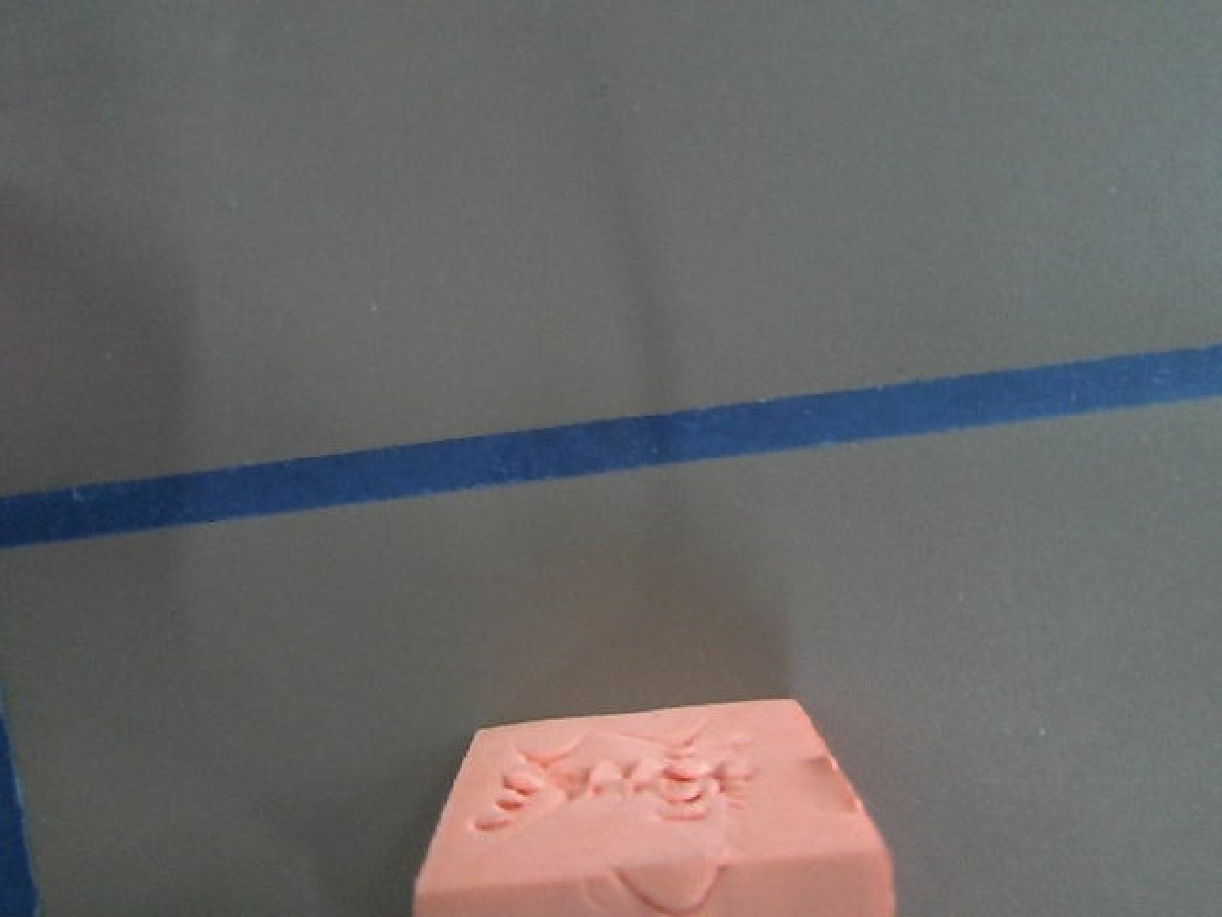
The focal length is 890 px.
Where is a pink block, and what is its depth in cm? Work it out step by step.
Position in the image: (718, 810)
Opposite edges: (445, 808), (862, 808)
Size in the image = 862 − 445 = 417 px
Real size ≈ 6.0 cm
Distance = focal length × real size / size in the image = 890 × 6.0 / 417 = 12.8 cm
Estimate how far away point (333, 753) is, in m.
0.169
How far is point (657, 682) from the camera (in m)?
0.168
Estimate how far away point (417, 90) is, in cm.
16.2
